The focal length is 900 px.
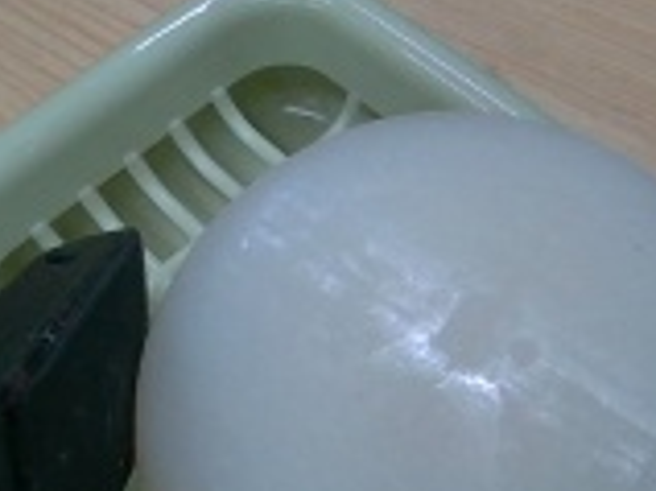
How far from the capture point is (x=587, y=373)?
0.223ft

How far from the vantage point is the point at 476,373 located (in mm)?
68

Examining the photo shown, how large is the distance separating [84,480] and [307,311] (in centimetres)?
2.6

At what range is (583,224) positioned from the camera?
0.07 metres

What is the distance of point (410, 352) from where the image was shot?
6.9 cm

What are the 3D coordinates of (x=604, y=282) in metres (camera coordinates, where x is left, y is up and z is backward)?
(-0.022, -0.003, -0.071)

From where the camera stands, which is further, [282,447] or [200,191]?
[200,191]

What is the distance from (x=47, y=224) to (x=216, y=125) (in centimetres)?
3.1

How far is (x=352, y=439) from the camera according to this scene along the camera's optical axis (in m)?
0.07

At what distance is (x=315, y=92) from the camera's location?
148 mm

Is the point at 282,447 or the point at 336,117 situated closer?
the point at 282,447

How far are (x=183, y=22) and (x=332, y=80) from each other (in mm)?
25

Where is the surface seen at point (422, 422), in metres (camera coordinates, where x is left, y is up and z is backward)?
(-0.007, -0.013, -0.067)

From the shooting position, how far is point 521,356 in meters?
0.07

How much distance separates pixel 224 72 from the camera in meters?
0.14

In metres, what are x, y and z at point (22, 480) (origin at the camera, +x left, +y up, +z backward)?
(0.023, -0.018, -0.070)

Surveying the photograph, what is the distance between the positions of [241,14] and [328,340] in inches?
3.23

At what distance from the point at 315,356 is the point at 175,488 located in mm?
15

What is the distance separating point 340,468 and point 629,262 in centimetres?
2.9

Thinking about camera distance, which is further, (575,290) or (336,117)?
(336,117)

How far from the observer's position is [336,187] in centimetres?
7.8
